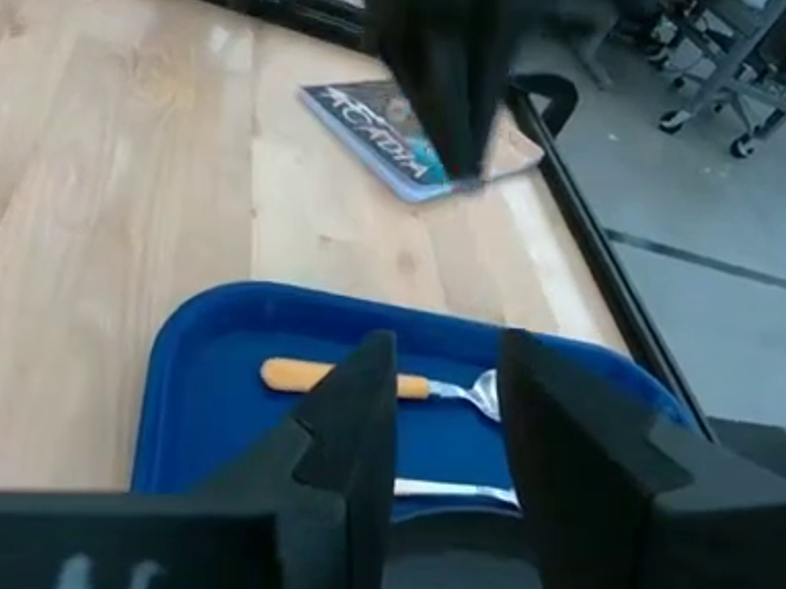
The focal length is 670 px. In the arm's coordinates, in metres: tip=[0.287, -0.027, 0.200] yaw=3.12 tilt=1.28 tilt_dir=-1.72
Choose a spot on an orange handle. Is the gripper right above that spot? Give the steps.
Orange handle: at (292, 374)
Going straight down, the gripper lands: below the picture
Error right in the picture ≈ 0.022 m
Error up in the picture ≈ 0.162 m
Picture right, in the arm's axes = (cos(yaw), sin(yaw)) = (cos(3.12), sin(3.12)) = (-1.000, 0.022)
Picture up, in the arm's axes = (-sin(yaw), cos(yaw)) = (-0.022, -1.000)
Move = error right × picture right + error up × picture up = 0.022 × (-1.000, 0.022) + 0.162 × (-0.022, -1.000) = (-0.026, -0.162) m
Goal = tip + move = (0.287, -0.027) + (-0.026, -0.162) = (0.261, -0.189) m
Length of the move = √((-0.026)² + (-0.162)²) = 0.164 m
Lined up (within 0.02 m)? 0.164 ≥ 0.02, so no
